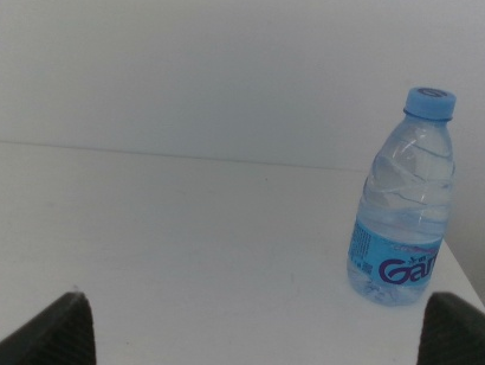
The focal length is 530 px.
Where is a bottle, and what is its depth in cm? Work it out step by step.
Pixel: (403, 205)
Opposite edges: (382, 304), (431, 89)
Apparent size = √((431 - 382)² + (304 - 89)²) = 221 px
True size ≈ 16.4 cm
Depth = focal length × true size / apparent size = 530 × 16.4 / 221 = 39.3 cm
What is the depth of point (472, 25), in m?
0.554
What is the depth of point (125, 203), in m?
0.533
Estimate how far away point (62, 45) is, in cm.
58.1
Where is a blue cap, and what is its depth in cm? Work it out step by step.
Pixel: (431, 102)
Opposite edges: (407, 99), (453, 108)
Apparent size = √((453 - 407)² + (108 - 99)²) = 47 px
True size ≈ 2.9 cm
Depth = focal length × true size / apparent size = 530 × 2.9 / 47 = 32.7 cm
